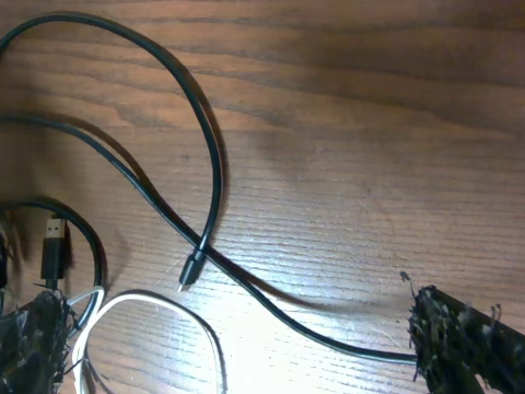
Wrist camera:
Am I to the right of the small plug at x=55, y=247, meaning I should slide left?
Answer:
Yes.
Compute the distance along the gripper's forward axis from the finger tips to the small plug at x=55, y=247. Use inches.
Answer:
4.8 inches.
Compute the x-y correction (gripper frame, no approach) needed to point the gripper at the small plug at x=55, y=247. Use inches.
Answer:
4.5 inches left; 2.2 inches down.
